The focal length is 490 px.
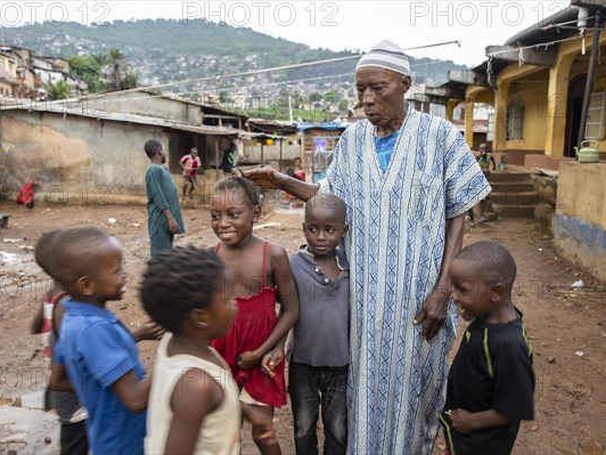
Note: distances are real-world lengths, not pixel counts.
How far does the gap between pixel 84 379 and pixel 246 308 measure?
581mm

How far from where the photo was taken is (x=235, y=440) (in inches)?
51.2

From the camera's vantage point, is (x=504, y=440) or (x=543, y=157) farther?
(x=543, y=157)

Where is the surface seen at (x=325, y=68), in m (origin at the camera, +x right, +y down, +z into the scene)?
(2.49, -17.82, 55.15)

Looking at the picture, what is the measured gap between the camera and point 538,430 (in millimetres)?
2823

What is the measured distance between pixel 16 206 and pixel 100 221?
10.6 feet

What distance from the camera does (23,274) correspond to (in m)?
6.45

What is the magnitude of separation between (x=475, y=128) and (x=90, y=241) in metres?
27.6

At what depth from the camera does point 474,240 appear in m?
8.64

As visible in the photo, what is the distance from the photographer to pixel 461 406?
1.64m

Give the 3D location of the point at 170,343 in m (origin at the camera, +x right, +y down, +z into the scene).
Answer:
(-0.36, 0.31, 1.31)

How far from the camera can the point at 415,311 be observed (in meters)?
1.86

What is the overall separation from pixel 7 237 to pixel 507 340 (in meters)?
9.05

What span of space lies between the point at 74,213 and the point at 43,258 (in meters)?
10.2

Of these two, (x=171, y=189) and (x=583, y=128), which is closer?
(x=171, y=189)

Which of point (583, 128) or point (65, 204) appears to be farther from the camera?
point (65, 204)

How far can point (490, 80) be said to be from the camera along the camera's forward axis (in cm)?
1177

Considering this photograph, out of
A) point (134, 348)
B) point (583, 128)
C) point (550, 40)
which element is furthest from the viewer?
point (550, 40)

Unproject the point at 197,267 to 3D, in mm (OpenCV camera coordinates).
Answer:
(-275, 104, 1273)

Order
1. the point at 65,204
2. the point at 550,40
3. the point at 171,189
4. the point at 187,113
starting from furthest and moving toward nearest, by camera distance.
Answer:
the point at 187,113 > the point at 65,204 > the point at 550,40 > the point at 171,189

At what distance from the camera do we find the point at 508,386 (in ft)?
4.80

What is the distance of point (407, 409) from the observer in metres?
1.89

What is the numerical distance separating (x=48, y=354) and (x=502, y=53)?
1050 centimetres
